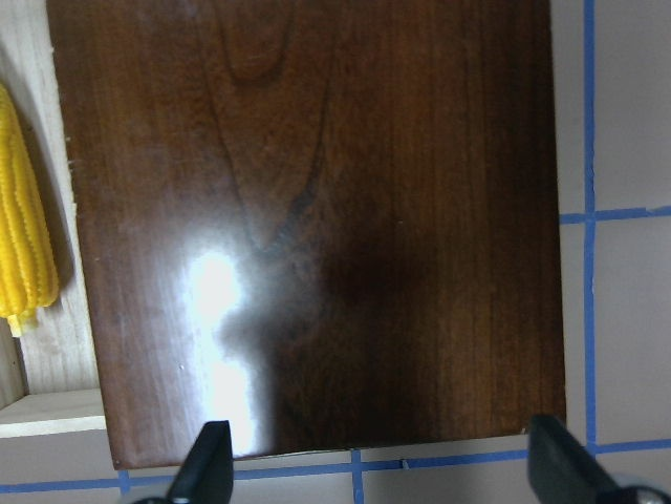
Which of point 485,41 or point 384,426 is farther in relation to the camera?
point 384,426

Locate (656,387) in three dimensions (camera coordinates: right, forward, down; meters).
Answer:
(0.327, 0.497, 0.137)

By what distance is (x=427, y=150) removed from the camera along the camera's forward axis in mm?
259

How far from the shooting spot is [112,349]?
27.0 cm

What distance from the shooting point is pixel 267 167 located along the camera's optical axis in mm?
259

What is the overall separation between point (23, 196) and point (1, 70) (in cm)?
10.1

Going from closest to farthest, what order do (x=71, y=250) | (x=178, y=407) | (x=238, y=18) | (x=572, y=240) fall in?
1. (x=238, y=18)
2. (x=178, y=407)
3. (x=71, y=250)
4. (x=572, y=240)

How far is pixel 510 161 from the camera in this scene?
259 millimetres

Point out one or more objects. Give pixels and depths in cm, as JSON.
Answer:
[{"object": "corn", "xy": [23, 243], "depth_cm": 32.0}]

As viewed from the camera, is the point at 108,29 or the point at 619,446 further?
the point at 619,446

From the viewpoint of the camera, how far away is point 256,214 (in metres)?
0.26

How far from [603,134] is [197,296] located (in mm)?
412

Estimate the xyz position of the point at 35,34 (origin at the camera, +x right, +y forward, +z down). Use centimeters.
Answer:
(-21.6, 34.4, -15.6)

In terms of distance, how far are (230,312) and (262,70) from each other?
0.13 m

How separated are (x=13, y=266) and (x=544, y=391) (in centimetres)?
33.7

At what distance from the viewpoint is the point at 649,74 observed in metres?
0.46

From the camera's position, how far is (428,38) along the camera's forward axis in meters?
0.25

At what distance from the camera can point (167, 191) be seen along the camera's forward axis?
0.26 m
